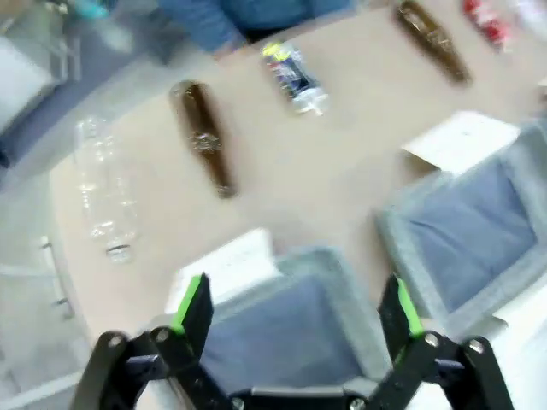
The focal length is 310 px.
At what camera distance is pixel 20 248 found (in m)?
1.44

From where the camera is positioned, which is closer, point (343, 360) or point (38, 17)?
point (343, 360)

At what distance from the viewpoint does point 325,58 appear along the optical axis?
46.5 cm

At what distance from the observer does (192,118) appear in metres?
0.42

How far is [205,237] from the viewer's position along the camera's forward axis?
44.1cm

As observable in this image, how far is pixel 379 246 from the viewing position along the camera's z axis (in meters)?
0.41

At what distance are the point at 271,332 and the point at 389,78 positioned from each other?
0.43m

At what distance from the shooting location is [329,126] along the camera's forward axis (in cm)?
44.4

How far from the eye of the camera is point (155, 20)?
157.2 centimetres

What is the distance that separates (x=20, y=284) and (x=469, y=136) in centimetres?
206.6

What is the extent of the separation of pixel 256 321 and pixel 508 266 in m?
0.39

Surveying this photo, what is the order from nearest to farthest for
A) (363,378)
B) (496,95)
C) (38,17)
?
(363,378) < (496,95) < (38,17)

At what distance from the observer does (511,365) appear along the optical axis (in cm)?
41.5

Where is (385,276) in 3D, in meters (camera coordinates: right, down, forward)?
(0.154, 0.091, 0.399)

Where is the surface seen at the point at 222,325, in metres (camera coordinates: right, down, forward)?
(-0.071, 0.162, 0.411)

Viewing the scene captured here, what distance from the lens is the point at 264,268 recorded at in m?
0.34

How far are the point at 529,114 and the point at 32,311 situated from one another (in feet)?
7.08

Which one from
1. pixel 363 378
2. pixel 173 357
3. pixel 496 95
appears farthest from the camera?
pixel 496 95

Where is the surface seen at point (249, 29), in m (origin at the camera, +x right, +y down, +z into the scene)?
(-0.050, -0.389, 0.591)

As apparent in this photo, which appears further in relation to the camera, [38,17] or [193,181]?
[38,17]

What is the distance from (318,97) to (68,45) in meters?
2.24

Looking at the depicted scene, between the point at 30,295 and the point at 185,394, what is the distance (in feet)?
6.18

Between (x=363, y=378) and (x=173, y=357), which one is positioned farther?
(x=363, y=378)
